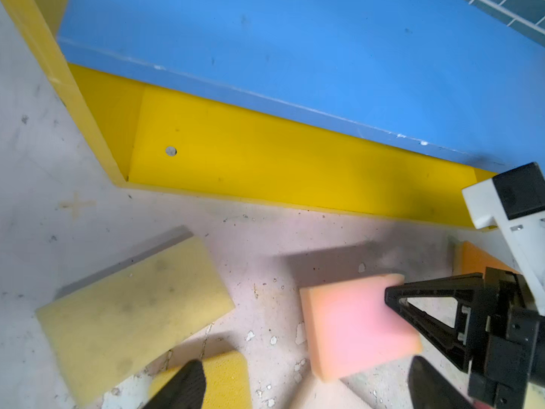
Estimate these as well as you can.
Q: How far forward along the gripper's axis does the tan foam sponge seen at (111, 326) sit relative to the gripper's fingertips?
A. 7.4 centimeters
B. 23.0 centimeters
C. 13.0 centimeters
A: A. 7.4 centimeters
Q: Distance from the jaw tips to the pink sponge seen at (359, 335) along the approach axis?
A. 15.1 centimeters
B. 8.6 centimeters
A: B. 8.6 centimeters
Q: sideways move needed to align with the tan foam sponge seen at (111, 326)?
A. right: 13.8 centimeters
B. left: 13.8 centimeters
A: B. left: 13.8 centimeters
Q: Which way is the pink sponge seen at (359, 335), left or right of the gripper jaws?
A. left
B. right
A: B. right
